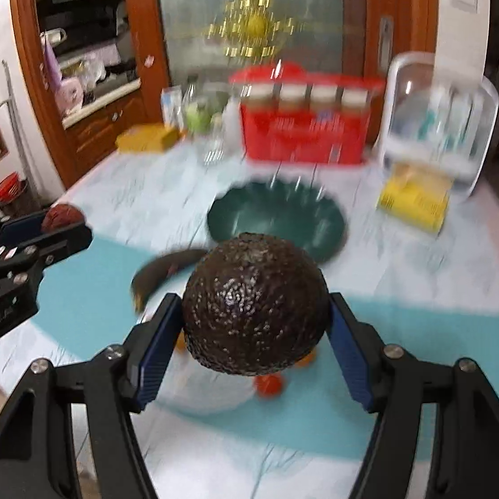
how wide the dark pebbled avocado at (255, 300) is (m)?
around 0.059 m

Need depth of the yellow tissue box at (148, 136) from the camera. (Unit: m)
around 0.735 m

what is distance of the dark pebbled avocado at (255, 300) to the camera
(Unit: m)
around 0.091 m

